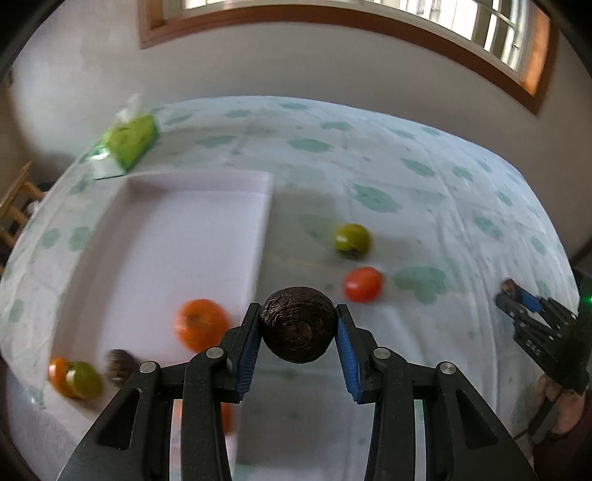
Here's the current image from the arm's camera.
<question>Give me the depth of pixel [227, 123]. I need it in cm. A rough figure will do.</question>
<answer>Close to 38 cm.</answer>
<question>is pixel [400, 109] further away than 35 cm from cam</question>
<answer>Yes</answer>
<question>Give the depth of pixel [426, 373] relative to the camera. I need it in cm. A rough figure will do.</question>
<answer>About 7 cm.</answer>
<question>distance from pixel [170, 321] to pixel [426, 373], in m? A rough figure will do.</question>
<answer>My estimate is 0.19 m.</answer>
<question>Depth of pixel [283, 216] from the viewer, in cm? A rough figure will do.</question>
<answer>Around 25 cm.</answer>
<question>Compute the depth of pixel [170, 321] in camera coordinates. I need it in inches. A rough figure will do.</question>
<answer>I'd say 7 in.</answer>
